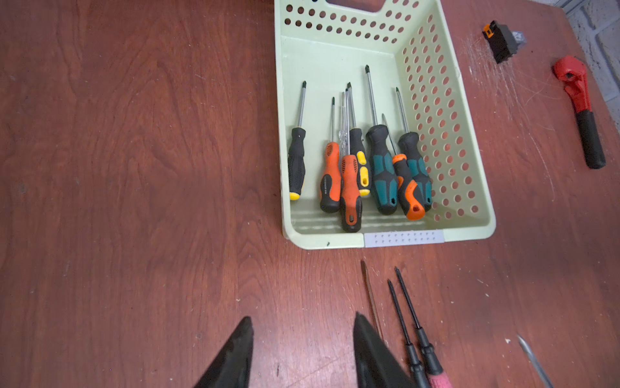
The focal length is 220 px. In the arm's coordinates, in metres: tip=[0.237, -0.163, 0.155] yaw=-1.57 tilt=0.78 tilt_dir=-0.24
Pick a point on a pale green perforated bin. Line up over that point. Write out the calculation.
Pale green perforated bin: pixel (330, 39)
Where the gripper would land: (275, 287)
Offset right in the image: about 0.068 m
Offset up in the image: about 0.325 m
Image right, in the arm's axes = (cos(yaw), sin(yaw)) = (cos(-1.57), sin(-1.57)) = (0.001, -1.000)
Image up, in the arm's axes = (-sin(yaw), cos(yaw)) = (1.000, 0.001)
Move = offset right * image right + offset up * image up = 0.068 * (0.001, -1.000) + 0.325 * (1.000, 0.001) = (0.325, -0.068) m
New position = tip + move = (0.237, -0.163) + (0.325, -0.068) = (0.562, -0.231) m
Distance to move = sqrt(0.325^2 + (-0.068)^2) = 0.332 m
Lined up to begin with (within 0.02 m)? 0.332 >= 0.02, so no
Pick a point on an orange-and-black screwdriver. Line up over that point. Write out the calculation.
Orange-and-black screwdriver: pixel (330, 181)
Where the gripper would land: (275, 287)
Offset right in the image: about 0.057 m
Offset up in the image: about 0.109 m
Image right, in the arm's axes = (cos(yaw), sin(yaw)) = (cos(-1.57), sin(-1.57)) = (0.001, -1.000)
Image up, in the arm's axes = (-sin(yaw), cos(yaw)) = (1.000, 0.001)
Move = offset right * image right + offset up * image up = 0.057 * (0.001, -1.000) + 0.109 * (1.000, 0.001) = (0.109, -0.057) m
New position = tip + move = (0.237, -0.163) + (0.109, -0.057) = (0.346, -0.220) m
Distance to move = sqrt(0.109^2 + (-0.057)^2) = 0.123 m
Lined up to begin with (within 0.02 m)? 0.123 >= 0.02, so no
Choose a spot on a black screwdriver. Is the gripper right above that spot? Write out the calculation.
Black screwdriver: pixel (438, 372)
Where the gripper would land: (275, 287)
Offset right in the image: about 0.176 m
Offset up in the image: about -0.082 m
Image right, in the arm's axes = (cos(yaw), sin(yaw)) = (cos(-1.57), sin(-1.57)) = (0.001, -1.000)
Image up, in the arm's axes = (-sin(yaw), cos(yaw)) = (1.000, 0.001)
Move = offset right * image right + offset up * image up = 0.176 * (0.001, -1.000) + (-0.082) * (1.000, 0.001) = (-0.082, -0.176) m
New position = tip + move = (0.237, -0.163) + (-0.082, -0.176) = (0.155, -0.339) m
Distance to move = sqrt((-0.082)^2 + (-0.176)^2) = 0.194 m
Lined up (within 0.02 m)? 0.194 >= 0.02, so no
